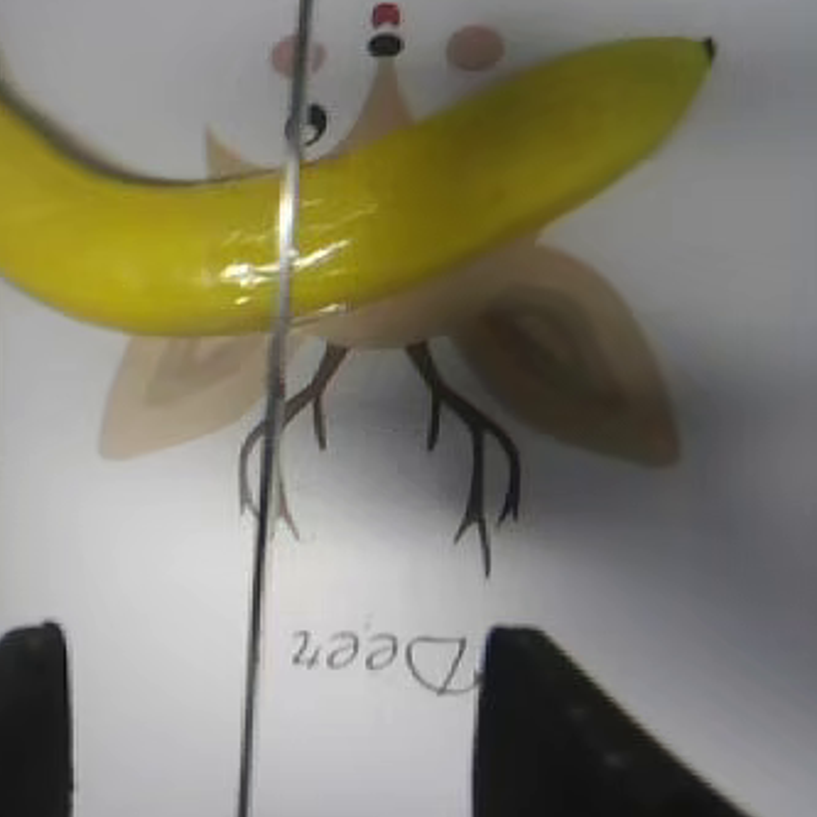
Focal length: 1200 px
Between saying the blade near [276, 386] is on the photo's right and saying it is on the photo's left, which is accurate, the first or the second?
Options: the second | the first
the second
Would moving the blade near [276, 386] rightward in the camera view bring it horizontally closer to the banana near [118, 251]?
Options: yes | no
no
